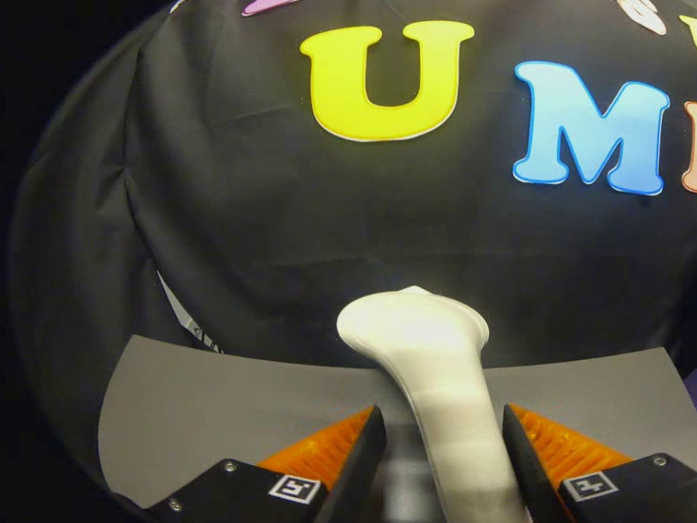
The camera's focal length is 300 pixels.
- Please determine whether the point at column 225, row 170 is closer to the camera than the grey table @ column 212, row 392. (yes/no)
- No.
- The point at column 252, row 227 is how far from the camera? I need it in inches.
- The depth is 24.3 inches.
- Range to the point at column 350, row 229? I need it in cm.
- Approximately 60.2 centimetres.
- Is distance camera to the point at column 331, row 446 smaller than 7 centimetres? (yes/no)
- No.
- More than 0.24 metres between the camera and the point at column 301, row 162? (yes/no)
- Yes.
